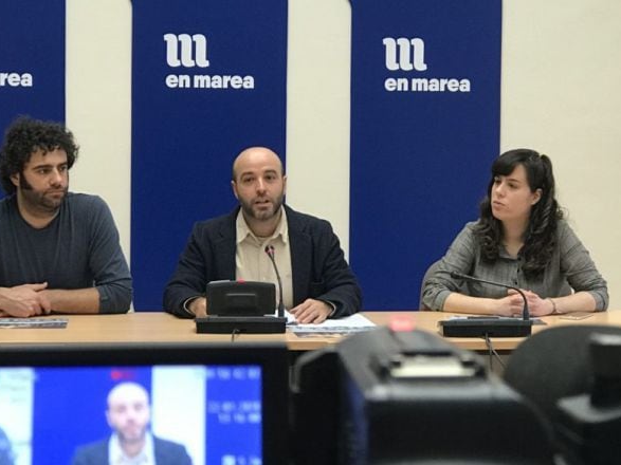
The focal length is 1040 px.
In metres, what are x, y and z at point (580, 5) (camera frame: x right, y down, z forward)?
(1.38, -1.16, 5.28)

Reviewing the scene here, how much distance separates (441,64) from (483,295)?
149 cm

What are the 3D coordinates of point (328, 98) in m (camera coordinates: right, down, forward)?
(0.09, -0.66, 5.15)

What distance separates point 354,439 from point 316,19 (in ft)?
15.0

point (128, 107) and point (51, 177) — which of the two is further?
point (128, 107)

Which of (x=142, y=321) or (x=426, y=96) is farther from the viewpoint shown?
(x=426, y=96)

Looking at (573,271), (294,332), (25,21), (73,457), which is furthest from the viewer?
(25,21)

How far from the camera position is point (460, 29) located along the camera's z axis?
5.18 metres

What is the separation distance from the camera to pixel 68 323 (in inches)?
141

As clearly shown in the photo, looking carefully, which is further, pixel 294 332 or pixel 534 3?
pixel 534 3

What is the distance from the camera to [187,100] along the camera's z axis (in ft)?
16.6

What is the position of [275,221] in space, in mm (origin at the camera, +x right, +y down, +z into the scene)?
(-139, -44, 4156)

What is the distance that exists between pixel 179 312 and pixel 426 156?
1.82 meters

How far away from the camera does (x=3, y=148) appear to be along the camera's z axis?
4.21 meters

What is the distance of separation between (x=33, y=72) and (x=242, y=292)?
2.08 m

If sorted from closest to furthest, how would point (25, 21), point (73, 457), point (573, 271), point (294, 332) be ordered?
point (73, 457)
point (294, 332)
point (573, 271)
point (25, 21)

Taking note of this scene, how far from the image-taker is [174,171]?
16.7 ft

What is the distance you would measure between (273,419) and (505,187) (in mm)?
3380

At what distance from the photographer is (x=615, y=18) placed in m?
5.29

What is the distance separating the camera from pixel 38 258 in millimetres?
3989

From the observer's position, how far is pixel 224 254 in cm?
409

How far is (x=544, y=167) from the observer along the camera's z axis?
14.0ft

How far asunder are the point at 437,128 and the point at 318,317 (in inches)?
71.8
